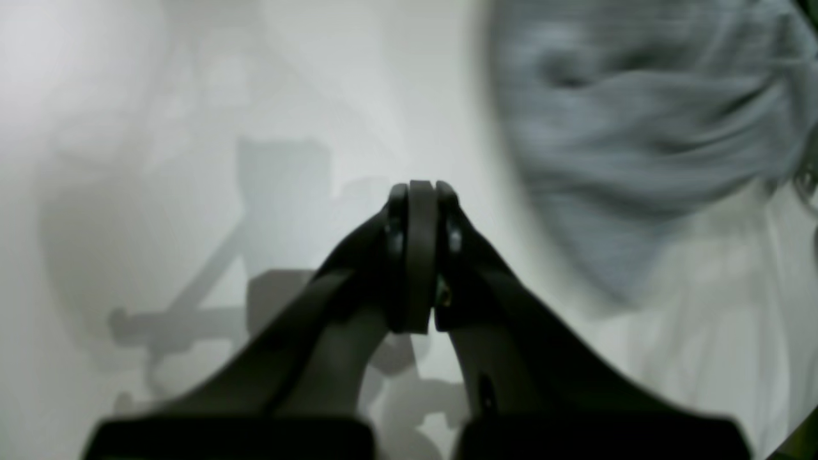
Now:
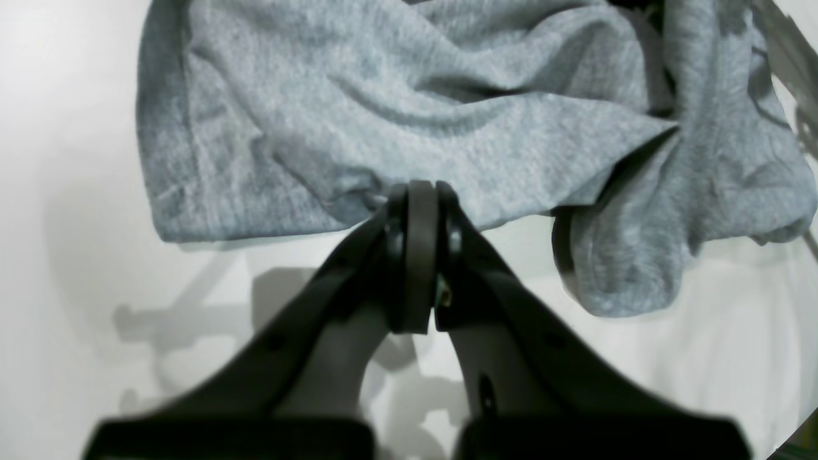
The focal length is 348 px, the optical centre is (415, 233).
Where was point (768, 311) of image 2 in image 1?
[757, 305]
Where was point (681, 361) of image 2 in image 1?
[673, 355]
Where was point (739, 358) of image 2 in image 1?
[729, 351]
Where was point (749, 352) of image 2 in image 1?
[739, 346]
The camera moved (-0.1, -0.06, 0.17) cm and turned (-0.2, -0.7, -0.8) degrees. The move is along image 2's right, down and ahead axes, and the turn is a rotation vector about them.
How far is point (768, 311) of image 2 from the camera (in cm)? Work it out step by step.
In image 1: (757, 305)
Lens distortion: small
With the camera's turn undone = (757, 305) rotated by (0.2, 0.7, 0.8) degrees = (764, 309)
Disparity in x = 764 - 768 = -4 px, too small to triangulate
Estimated depth ≈ 22.3 cm
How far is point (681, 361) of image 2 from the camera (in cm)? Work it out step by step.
In image 1: (673, 355)
Lens distortion: small
With the camera's turn undone = (673, 355) rotated by (0.2, 0.7, 0.8) degrees = (678, 358)
Disparity in x = 678 - 681 = -3 px, too small to triangulate
Estimated depth ≈ 21.1 cm
